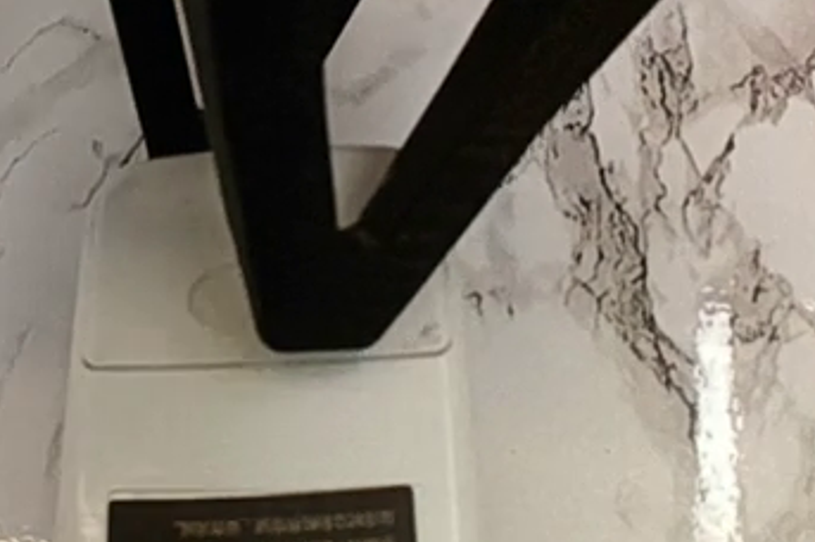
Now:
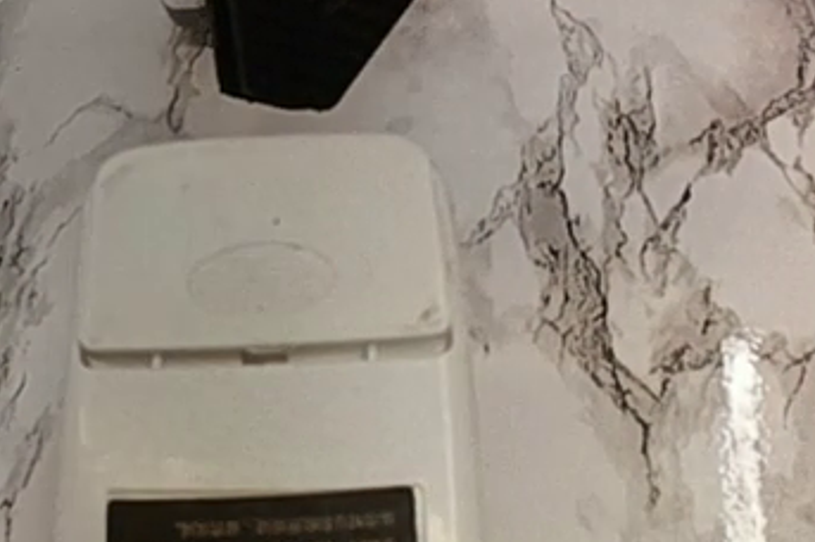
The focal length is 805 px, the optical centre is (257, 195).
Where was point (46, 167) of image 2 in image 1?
[1, 94]
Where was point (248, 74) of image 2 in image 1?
moved
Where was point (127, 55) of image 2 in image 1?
out of view
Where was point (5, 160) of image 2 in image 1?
out of view
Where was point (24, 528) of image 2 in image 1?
out of view
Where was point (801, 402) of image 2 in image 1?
out of view
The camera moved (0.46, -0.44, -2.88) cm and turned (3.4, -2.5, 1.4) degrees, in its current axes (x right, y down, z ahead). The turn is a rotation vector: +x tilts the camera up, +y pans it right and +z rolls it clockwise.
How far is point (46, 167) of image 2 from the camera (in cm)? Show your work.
Same point in image 1: (1, 94)
Lens distortion: too large to triangulate
Depth ≈ 24.7 cm
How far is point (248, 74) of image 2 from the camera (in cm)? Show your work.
Same point in image 1: it moved, so can't triangulate
Depth ≈ 11.3 cm
